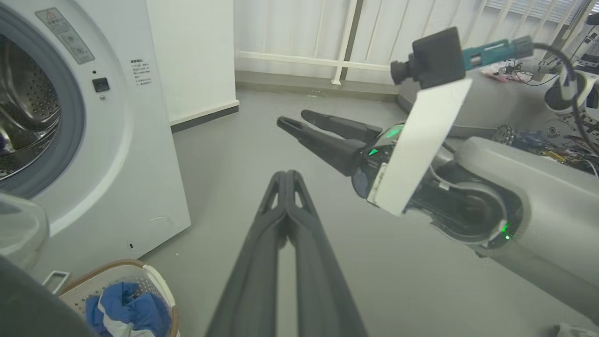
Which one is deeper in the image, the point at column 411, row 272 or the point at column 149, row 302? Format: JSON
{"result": "point at column 411, row 272"}
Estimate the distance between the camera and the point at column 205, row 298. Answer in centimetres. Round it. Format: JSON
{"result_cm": 58}
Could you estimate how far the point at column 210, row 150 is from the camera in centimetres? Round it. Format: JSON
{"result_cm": 108}
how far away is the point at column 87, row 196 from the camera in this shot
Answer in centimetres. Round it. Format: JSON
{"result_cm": 44}
